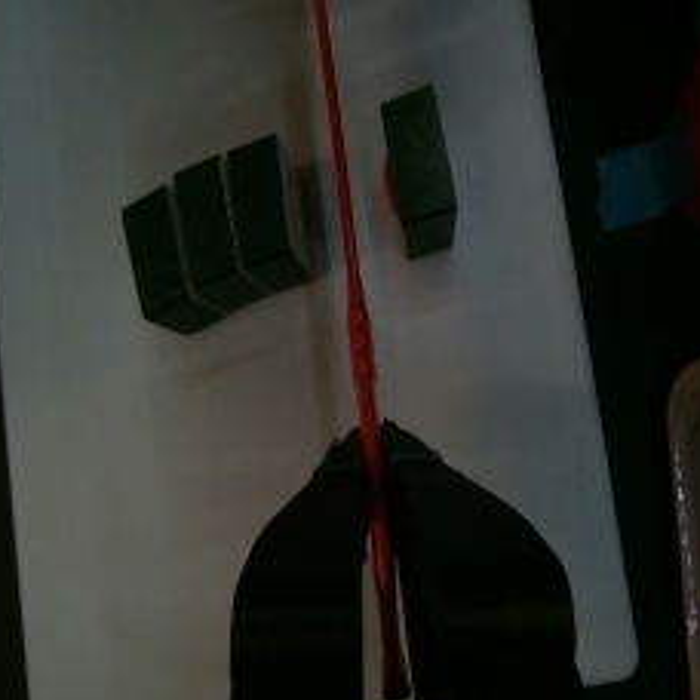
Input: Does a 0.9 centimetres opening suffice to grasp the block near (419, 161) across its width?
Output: no
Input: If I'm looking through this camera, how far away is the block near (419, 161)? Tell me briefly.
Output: I'd estimate 16.8 centimetres.
